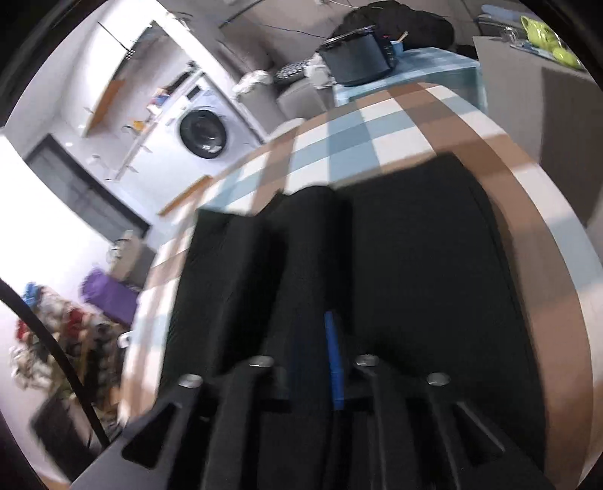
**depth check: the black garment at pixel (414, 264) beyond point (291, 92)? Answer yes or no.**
No.

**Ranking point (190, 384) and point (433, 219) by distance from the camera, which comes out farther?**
Point (433, 219).

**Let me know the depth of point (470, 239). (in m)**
0.14 m.

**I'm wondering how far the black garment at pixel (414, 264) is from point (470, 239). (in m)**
0.05 m.

